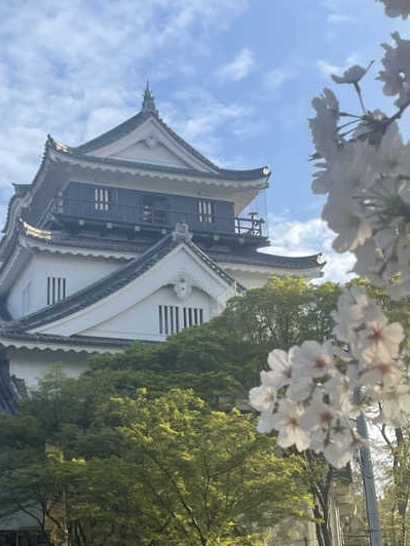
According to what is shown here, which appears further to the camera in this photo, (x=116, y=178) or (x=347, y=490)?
(x=116, y=178)

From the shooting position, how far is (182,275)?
26575 millimetres

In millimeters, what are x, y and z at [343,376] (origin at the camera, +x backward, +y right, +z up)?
(-2615, 399, -298)

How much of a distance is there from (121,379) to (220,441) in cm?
491

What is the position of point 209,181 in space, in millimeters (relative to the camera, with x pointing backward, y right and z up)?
(-32085, 139, 3245)

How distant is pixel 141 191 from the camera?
31.7m

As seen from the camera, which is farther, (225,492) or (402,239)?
(225,492)

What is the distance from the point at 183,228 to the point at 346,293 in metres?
24.3

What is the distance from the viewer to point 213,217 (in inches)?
1262

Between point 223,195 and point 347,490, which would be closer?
point 347,490

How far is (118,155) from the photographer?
31.3 meters

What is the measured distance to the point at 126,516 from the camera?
14.6m

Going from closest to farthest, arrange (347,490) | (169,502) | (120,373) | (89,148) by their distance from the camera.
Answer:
(169,502), (120,373), (347,490), (89,148)

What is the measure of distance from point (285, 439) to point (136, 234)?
27.5 meters

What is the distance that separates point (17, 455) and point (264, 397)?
15.4 meters

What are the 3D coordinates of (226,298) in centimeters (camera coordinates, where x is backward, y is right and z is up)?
(-2696, 64, -75)

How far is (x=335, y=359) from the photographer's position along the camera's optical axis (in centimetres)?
266

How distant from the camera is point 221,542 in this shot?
1375 centimetres

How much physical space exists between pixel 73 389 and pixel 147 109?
53.3ft

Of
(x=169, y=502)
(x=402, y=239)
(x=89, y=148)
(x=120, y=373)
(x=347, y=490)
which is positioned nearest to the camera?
(x=402, y=239)

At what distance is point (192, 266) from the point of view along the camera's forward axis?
87.6 feet

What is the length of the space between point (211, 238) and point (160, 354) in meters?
10.9

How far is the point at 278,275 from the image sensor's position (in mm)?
30630
